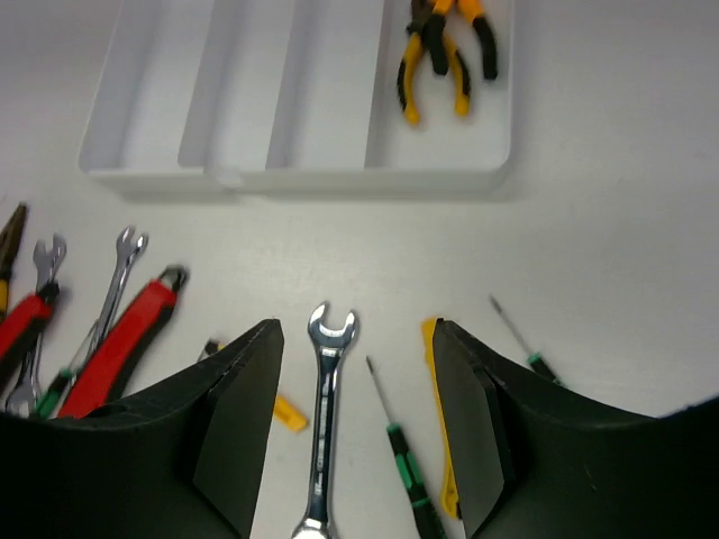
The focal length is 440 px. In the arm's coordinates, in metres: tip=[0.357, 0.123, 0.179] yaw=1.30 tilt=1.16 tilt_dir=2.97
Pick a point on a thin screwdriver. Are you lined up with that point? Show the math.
Thin screwdriver: pixel (428, 521)
Going straight down, the gripper lands at: (419, 367)
Offset right in the image ≈ 0.003 m
Offset up in the image ≈ -0.095 m
Image right, in the arm's axes = (cos(yaw), sin(yaw)) = (cos(1.30), sin(1.30)) = (0.267, 0.964)
Image up, in the arm's axes = (-sin(yaw), cos(yaw)) = (-0.964, 0.267)
Move = offset right × image right + offset up × image up = 0.003 × (0.267, 0.964) + (-0.095) × (-0.964, 0.267) = (0.092, -0.022) m
New position = tip + move = (0.357, 0.123) + (0.092, -0.022) = (0.449, 0.101) m
Distance to move = √(0.092² + (-0.022)²) = 0.095 m
Lined up (within 0.02 m)? 0.095 ≥ 0.02, so no
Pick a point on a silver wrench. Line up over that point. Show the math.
Silver wrench: pixel (330, 343)
Going straight down, the gripper lands at: (419, 367)
Offset right in the image ≈ -0.063 m
Offset up in the image ≈ 0.019 m
Image right, in the arm's axes = (cos(yaw), sin(yaw)) = (cos(1.30), sin(1.30)) = (0.267, 0.964)
Image up, in the arm's axes = (-sin(yaw), cos(yaw)) = (-0.964, 0.267)
Move = offset right × image right + offset up × image up = -0.063 × (0.267, 0.964) + 0.019 × (-0.964, 0.267) = (-0.035, -0.056) m
New position = tip + move = (0.357, 0.123) + (-0.035, -0.056) = (0.322, 0.067) m
Distance to move = √((-0.035)² + (-0.056)²) = 0.066 m
Lined up already (within 0.02 m)? 0.066 ≥ 0.02, so no
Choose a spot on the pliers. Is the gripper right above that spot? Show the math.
Pliers: pixel (418, 28)
Going straight down, the gripper lands at: (419, 367)
Offset right in the image ≈ 0.016 m
Offset up in the image ≈ 0.269 m
Image right, in the arm's axes = (cos(yaw), sin(yaw)) = (cos(1.30), sin(1.30)) = (0.267, 0.964)
Image up, in the arm's axes = (-sin(yaw), cos(yaw)) = (-0.964, 0.267)
Move = offset right × image right + offset up × image up = 0.016 × (0.267, 0.964) + 0.269 × (-0.964, 0.267) = (-0.255, 0.087) m
New position = tip + move = (0.357, 0.123) + (-0.255, 0.087) = (0.102, 0.210) m
Distance to move = √((-0.255)² + 0.087²) = 0.269 m
Lined up (within 0.02 m)? 0.269 ≥ 0.02, so no
